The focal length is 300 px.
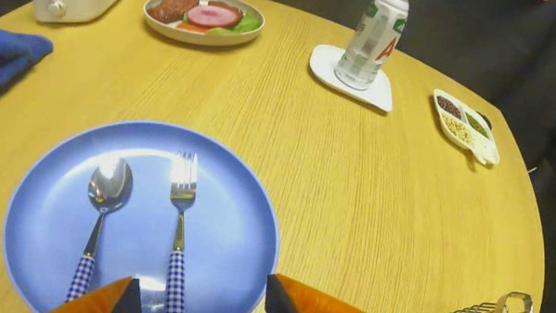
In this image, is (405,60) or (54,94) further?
(405,60)

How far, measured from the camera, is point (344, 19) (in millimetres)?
660

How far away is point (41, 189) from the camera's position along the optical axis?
7.23 inches

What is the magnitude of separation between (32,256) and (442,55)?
2.855 feet

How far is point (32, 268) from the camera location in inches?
5.82

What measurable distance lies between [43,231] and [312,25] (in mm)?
638

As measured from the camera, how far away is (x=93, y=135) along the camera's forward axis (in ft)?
0.732

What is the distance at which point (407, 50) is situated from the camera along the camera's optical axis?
68.1 cm

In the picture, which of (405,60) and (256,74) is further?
(405,60)

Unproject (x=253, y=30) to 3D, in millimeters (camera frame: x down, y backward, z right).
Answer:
(-239, -465, -30)

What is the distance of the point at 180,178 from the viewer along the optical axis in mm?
249

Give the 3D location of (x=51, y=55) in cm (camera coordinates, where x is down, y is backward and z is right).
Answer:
(-17.0, -31.7, -30.7)

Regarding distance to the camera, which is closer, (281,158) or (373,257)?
(373,257)

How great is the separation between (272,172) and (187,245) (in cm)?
12.1

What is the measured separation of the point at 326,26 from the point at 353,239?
550mm

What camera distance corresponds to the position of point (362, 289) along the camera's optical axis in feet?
0.810

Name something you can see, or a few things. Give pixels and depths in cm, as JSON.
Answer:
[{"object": "fork", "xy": [178, 250], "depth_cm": 20.5}]

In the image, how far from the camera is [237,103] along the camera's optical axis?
0.353m
